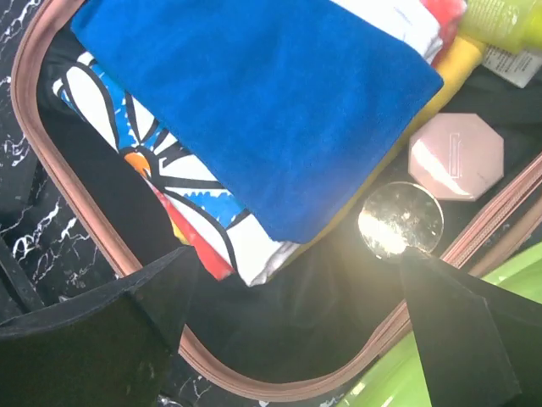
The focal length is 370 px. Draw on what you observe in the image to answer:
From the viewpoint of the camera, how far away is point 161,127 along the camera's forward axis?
0.30 metres

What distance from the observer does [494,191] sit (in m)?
0.24

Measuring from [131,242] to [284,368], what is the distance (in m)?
0.15

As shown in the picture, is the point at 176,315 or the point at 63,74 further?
the point at 63,74

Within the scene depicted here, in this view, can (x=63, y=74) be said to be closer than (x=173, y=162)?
No

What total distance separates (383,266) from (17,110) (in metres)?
0.35

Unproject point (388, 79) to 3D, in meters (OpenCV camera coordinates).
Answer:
(0.073, -0.077, 0.224)

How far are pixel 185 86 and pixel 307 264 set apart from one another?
6.94 inches

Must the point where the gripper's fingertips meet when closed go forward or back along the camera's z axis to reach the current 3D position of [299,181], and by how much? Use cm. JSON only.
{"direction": "forward", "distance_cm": 9.6}

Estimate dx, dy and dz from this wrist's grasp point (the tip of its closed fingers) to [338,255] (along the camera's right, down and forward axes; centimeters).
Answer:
(4.4, 2.2, 14.6)

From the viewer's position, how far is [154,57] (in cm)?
30.6

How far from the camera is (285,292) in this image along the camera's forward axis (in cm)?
32.8

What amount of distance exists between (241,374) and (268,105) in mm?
184

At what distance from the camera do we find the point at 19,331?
6.9 cm

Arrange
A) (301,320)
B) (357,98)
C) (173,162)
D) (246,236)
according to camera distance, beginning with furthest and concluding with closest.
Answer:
(301,320)
(173,162)
(246,236)
(357,98)

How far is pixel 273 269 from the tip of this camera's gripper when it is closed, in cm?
12.7

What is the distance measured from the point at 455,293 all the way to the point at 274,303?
24.9 centimetres

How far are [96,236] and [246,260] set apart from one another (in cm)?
11.9

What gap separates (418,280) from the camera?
4.80 inches

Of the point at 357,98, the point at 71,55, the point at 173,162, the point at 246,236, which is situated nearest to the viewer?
the point at 357,98

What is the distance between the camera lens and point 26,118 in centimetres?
35.5

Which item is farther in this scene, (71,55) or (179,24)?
(71,55)

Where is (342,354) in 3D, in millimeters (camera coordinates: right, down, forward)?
(47, 99, 237)

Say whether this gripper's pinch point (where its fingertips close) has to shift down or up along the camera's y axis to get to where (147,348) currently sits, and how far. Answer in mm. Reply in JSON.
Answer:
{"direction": "down", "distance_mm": 20}

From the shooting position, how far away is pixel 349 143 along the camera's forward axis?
232 millimetres

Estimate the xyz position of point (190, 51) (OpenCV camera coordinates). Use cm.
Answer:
(-6.2, -11.9, 29.4)

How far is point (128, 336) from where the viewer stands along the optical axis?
95 mm
